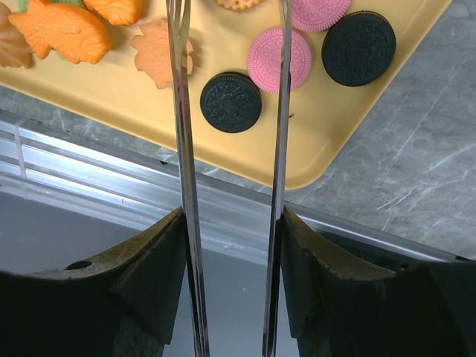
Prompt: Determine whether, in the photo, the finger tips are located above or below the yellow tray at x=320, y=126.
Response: below

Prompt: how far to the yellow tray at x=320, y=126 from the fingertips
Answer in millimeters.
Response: 124

